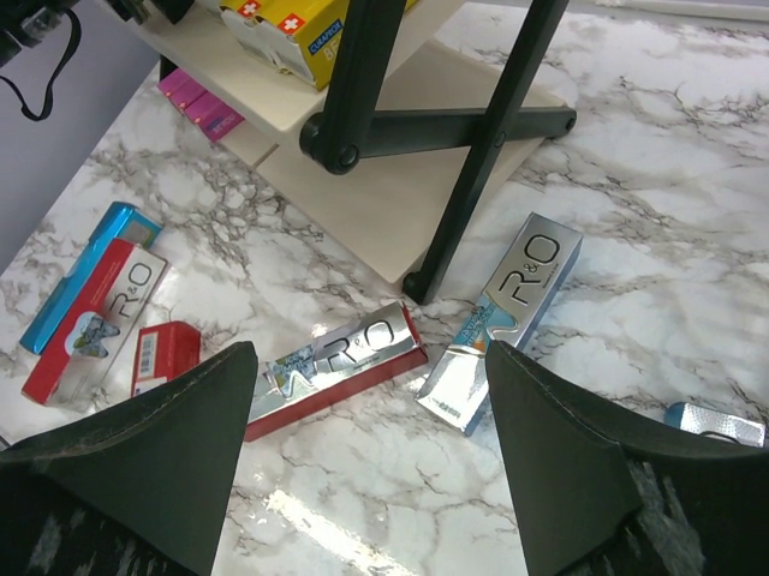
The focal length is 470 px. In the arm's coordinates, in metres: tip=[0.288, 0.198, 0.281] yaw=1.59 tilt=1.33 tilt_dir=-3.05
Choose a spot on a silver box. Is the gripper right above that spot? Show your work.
Silver box: at (519, 293)
Going straight down, the gripper lands at: (472, 450)
Offset right in the picture ≈ 0.053 m
Offset up in the picture ≈ 0.112 m
Picture right, in the arm's axes = (cos(yaw), sin(yaw)) = (cos(1.59), sin(1.59)) = (-0.019, 1.000)
Picture up, in the arm's axes = (-sin(yaw), cos(yaw)) = (-1.000, -0.019)
Move = offset right × picture right + offset up × picture up = 0.053 × (-0.019, 1.000) + 0.112 × (-1.000, -0.019) = (-0.113, 0.051) m
New position = tip + move = (0.288, 0.198) + (-0.113, 0.051) = (0.175, 0.249) m
Length of the move = √((-0.113)² + 0.051²) = 0.124 m
Lined up (within 0.02 m)? 0.124 ≥ 0.02, so no
